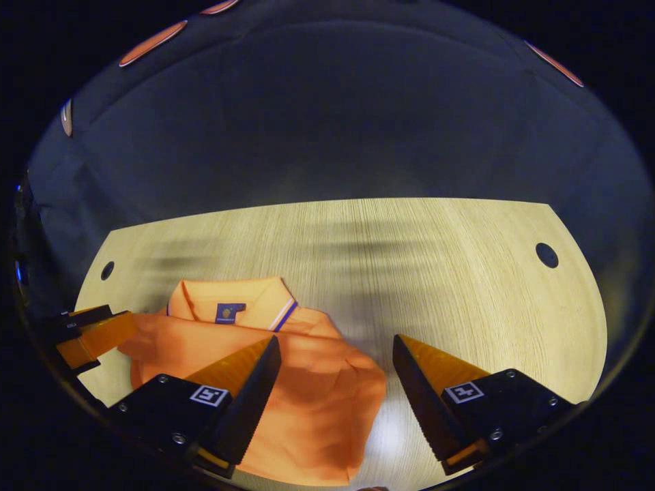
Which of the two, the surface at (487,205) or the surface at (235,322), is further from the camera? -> the surface at (487,205)
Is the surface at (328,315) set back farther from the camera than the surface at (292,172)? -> no
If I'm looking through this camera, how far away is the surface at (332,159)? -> approx. 27.2 centimetres
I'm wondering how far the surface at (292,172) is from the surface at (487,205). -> approx. 34.2 centimetres
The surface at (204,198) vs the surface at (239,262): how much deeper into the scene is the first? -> approx. 4.7 centimetres
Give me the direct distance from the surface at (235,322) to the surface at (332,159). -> approx. 25.9 centimetres
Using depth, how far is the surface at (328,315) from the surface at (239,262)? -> approx. 14.8 centimetres
